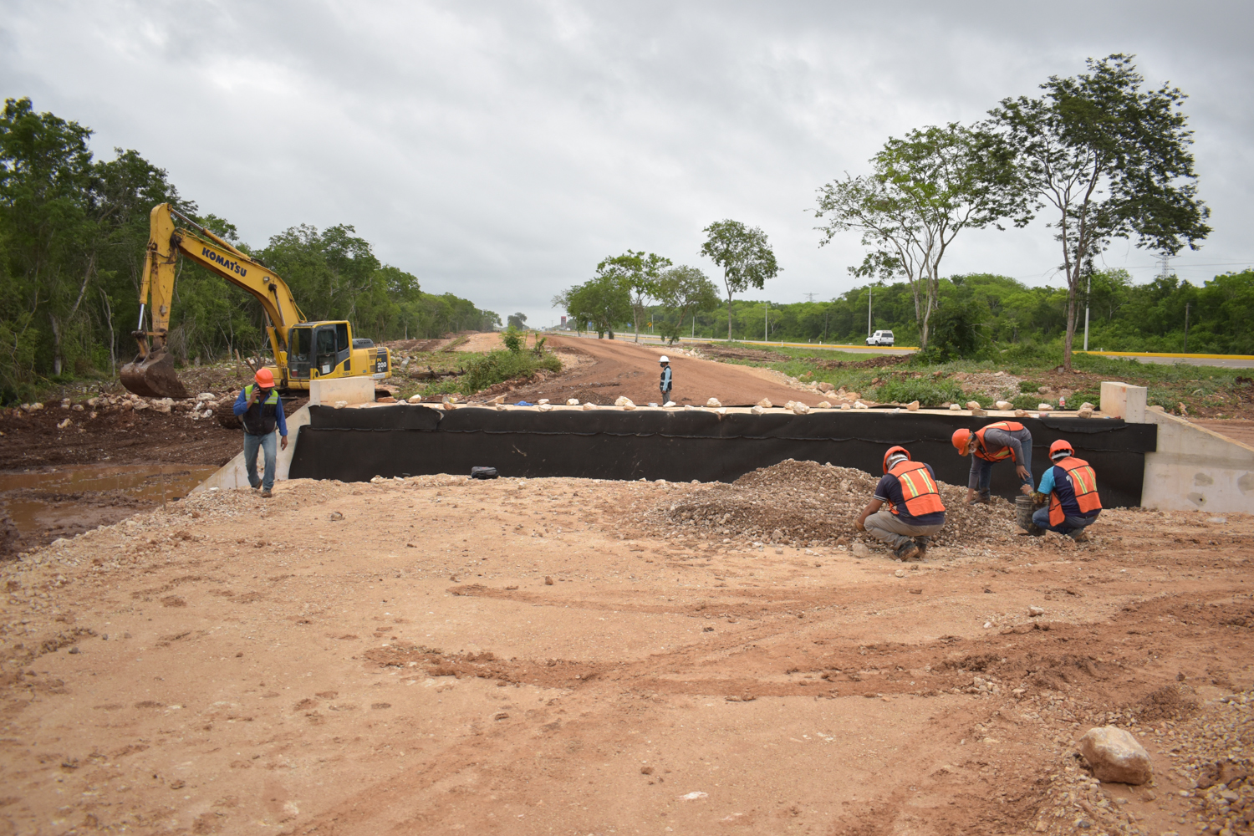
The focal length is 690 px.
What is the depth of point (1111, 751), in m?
2.92
